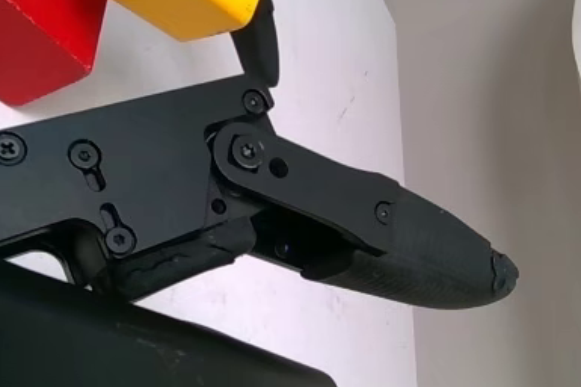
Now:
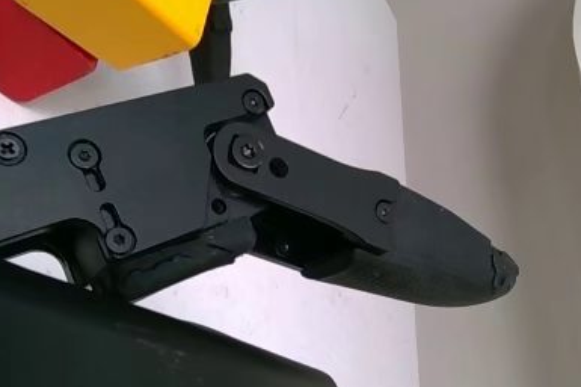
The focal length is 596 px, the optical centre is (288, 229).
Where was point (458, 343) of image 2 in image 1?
[456, 347]
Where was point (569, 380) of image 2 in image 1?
[568, 384]
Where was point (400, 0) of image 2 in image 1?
[399, 3]
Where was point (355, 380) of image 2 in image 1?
[353, 385]
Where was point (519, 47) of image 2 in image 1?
[518, 50]
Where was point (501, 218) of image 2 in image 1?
[500, 221]
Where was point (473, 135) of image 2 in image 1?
[471, 138]
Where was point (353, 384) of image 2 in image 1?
out of view
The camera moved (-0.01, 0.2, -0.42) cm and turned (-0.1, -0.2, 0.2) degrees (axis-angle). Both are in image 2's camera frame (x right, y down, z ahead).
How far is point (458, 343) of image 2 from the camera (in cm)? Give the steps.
Match in image 1: (456, 347)
Lens distortion: small
Without the rotation = (456, 347) rotated by (0.1, 0.2, -0.2) degrees = (459, 345)
Shift in y = 345 - 343 = 2 px, too small to triangulate
Estimated depth: about 85.0 cm
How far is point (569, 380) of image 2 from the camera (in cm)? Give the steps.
Match in image 1: (568, 384)
Lens distortion: small
Without the rotation = (568, 384) rotated by (0.1, 0.2, -0.2) degrees = (571, 382)
Shift in x = 571 - 569 = 2 px, too small to triangulate
Estimated depth: about 75.1 cm
